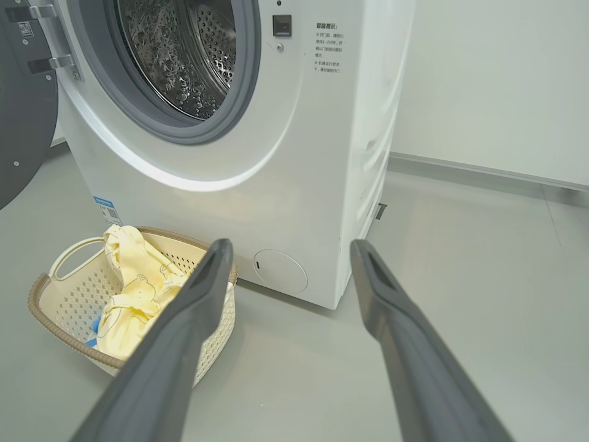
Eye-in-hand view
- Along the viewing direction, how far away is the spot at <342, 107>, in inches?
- 14.4 inches
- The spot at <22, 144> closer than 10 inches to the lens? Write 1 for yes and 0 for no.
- 0
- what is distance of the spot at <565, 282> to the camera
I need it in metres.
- 0.674 metres
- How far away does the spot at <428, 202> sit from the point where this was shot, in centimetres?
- 94.6 centimetres
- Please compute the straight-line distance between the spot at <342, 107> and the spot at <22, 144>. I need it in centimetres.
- 51.0 centimetres
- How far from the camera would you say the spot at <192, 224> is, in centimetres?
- 58.6 centimetres
